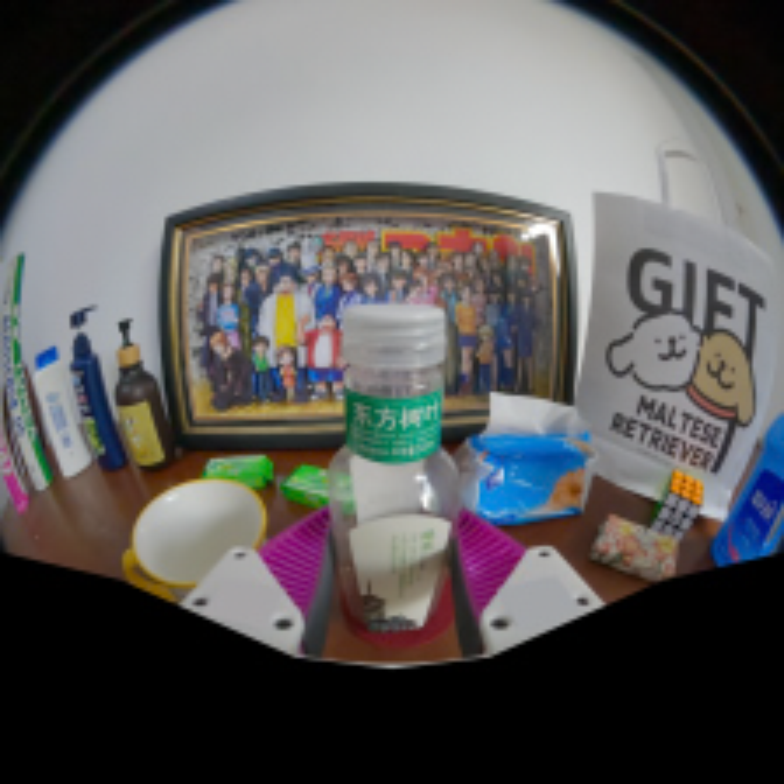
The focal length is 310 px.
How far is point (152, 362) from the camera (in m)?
0.399
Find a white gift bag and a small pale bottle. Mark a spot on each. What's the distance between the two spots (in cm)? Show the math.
White gift bag: pixel (638, 386), depth ≈ 25.7 cm
Small pale bottle: pixel (393, 484), depth ≈ 10.4 cm
Difference across the image ≈ 27.5 cm
Depth difference = 25.7 - 10.4 = 15.3 cm
Total distance = sqrt(difference across the image^2 + depth difference^2) = sqrt(27.5^2 + 15.3^2) = 31.5 cm
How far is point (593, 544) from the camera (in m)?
0.213
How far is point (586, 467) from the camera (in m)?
0.244
